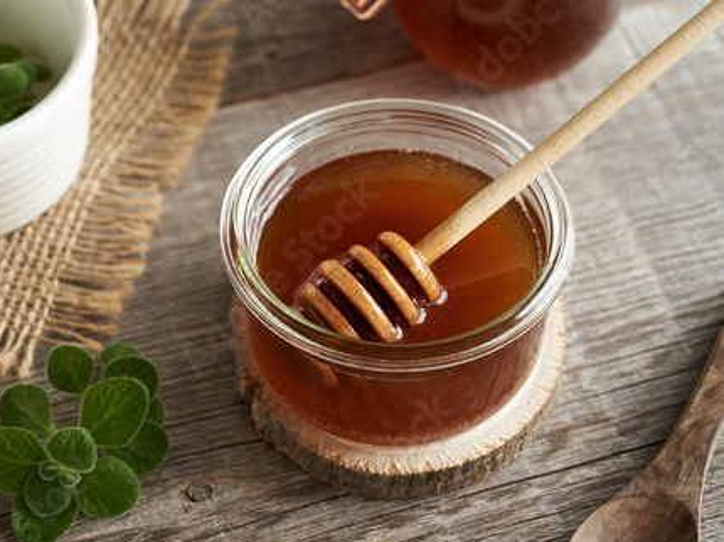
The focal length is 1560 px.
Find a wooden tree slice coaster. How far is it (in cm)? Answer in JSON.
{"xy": [404, 460], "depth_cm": 45.3}
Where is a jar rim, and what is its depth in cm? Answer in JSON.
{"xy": [377, 349], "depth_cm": 41.9}
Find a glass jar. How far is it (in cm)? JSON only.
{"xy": [389, 369], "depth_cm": 42.0}
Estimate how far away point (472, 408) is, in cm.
45.0
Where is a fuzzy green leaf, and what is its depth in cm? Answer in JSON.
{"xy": [7, 458], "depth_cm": 44.5}
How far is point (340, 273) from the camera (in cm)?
42.7
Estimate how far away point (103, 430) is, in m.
0.451
